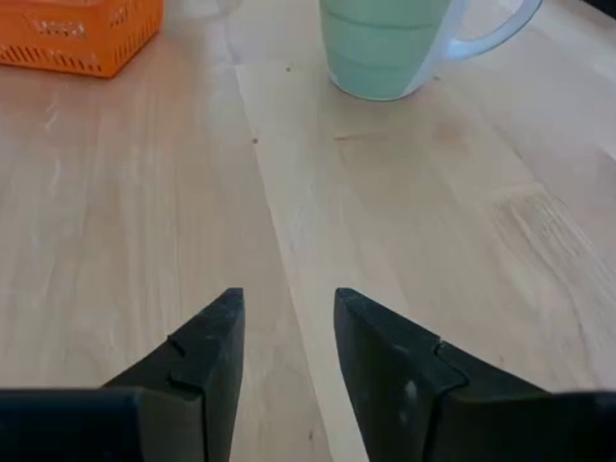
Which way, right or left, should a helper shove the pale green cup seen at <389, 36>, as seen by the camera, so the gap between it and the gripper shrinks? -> left
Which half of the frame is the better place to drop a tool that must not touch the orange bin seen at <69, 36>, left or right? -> right
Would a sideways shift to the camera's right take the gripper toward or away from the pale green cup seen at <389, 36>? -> toward
